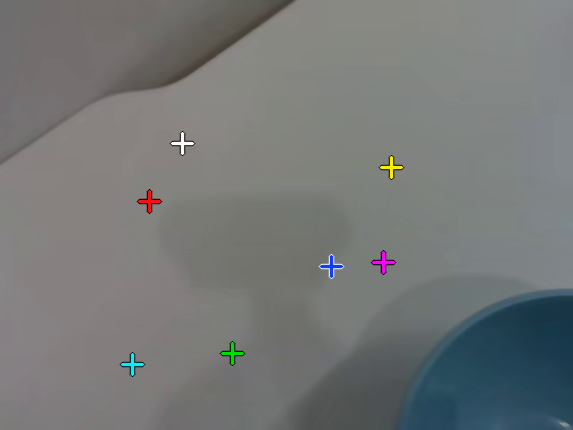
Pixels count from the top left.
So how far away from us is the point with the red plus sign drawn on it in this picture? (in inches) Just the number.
12.6
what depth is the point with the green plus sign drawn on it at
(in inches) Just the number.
11.2
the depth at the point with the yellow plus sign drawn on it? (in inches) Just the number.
12.5
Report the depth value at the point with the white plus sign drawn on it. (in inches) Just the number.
13.1
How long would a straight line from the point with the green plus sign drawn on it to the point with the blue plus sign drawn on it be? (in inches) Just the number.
2.8
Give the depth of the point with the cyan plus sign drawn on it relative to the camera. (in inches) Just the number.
11.3
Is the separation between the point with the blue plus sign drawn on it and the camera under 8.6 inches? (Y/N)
N.
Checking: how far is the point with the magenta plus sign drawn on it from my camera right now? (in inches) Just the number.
11.7
